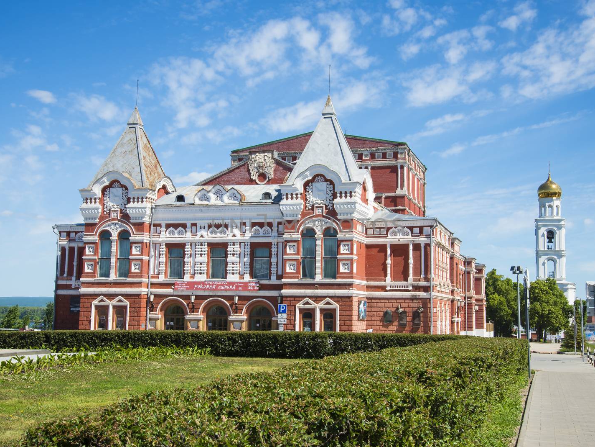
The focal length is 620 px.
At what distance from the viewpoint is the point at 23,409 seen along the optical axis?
14112mm

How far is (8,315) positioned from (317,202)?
4883 cm

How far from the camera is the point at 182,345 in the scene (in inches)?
1235

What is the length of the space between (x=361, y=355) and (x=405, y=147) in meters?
38.4

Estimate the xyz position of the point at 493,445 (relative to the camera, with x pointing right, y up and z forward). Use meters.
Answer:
(3.81, -4.31, 12.07)

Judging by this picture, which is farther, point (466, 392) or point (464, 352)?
point (464, 352)

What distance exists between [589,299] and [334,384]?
23161mm

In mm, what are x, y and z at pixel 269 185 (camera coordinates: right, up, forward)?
(-1941, 2607, 43032)

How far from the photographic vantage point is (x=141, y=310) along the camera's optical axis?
130 ft

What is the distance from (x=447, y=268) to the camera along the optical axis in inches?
1700

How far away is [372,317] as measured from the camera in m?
37.8

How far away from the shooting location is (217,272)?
40.0 m

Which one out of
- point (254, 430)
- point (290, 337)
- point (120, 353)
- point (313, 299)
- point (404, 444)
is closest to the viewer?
point (254, 430)

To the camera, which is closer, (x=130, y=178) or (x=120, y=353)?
(x=120, y=353)

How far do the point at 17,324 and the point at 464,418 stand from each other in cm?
7149

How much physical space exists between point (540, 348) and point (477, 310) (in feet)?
28.5

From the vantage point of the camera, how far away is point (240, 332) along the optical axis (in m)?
31.4

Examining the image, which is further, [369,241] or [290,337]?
[369,241]

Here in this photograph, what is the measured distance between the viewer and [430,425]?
939cm

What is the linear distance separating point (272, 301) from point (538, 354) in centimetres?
2552

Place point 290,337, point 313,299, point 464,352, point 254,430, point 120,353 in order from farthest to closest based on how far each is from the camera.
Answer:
point 313,299 → point 290,337 → point 120,353 → point 464,352 → point 254,430

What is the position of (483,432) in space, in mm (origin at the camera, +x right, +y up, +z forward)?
(3834, -4306, 12791)

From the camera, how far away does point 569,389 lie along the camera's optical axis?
75.7 feet
